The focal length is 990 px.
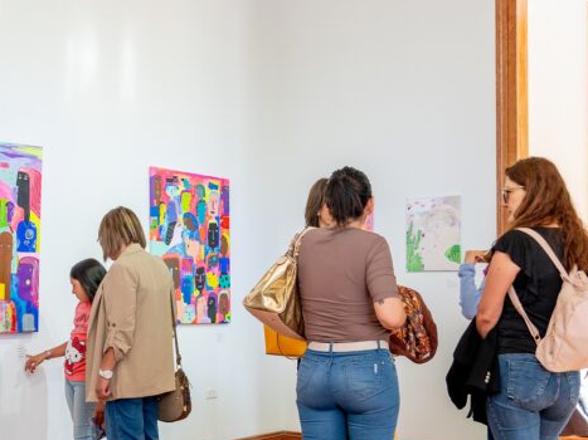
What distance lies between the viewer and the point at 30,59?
5846 mm

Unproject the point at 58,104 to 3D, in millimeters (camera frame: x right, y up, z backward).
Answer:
(-1437, 698, -6003)

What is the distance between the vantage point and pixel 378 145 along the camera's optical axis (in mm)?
7418

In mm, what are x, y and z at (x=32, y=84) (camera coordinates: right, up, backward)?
(-1553, 798, -5836)

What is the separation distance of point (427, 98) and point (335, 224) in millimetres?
3827

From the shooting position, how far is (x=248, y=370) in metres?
7.48

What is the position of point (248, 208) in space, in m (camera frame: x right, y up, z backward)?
(-0.36, 0.09, -7.64)

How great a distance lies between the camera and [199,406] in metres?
6.91

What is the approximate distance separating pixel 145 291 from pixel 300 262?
137cm

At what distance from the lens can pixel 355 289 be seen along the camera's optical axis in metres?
3.44

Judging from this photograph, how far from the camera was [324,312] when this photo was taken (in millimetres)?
3475

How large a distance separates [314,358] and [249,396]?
4.07m

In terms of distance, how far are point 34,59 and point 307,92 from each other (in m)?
2.56

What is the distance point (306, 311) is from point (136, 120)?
3.39 metres

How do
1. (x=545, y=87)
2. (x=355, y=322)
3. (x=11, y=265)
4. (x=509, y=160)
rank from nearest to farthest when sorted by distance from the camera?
(x=355, y=322), (x=11, y=265), (x=509, y=160), (x=545, y=87)

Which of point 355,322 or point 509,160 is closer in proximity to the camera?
point 355,322

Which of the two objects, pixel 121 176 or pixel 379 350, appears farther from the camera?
pixel 121 176

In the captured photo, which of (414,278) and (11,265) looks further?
(414,278)

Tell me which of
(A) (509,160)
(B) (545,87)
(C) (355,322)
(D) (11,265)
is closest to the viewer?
(C) (355,322)

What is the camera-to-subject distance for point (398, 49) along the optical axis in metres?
7.37

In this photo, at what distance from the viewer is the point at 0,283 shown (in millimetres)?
5494

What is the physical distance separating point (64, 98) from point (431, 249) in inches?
109

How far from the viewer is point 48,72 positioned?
19.5ft
